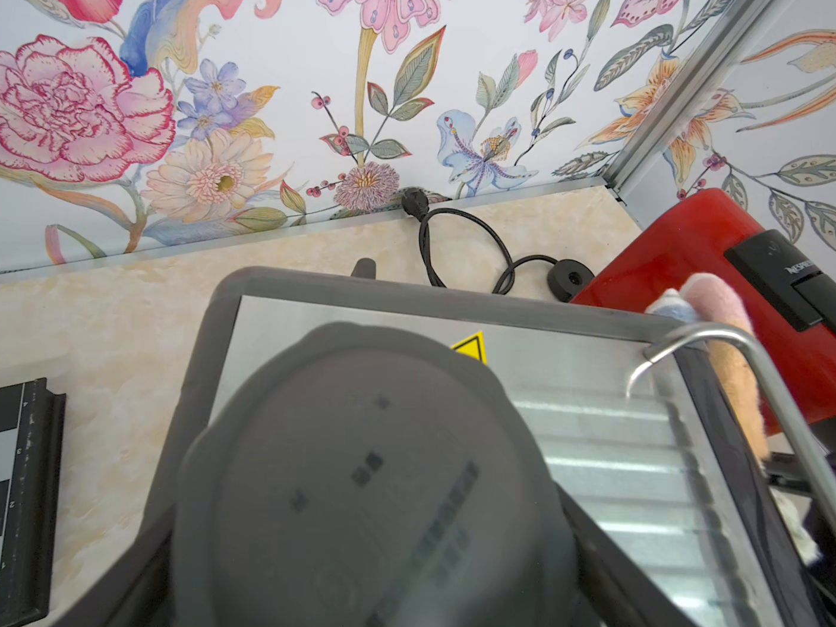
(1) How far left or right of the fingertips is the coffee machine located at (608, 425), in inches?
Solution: right by 3.1 in
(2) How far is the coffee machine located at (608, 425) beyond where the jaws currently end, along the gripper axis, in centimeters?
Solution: about 3.7 cm
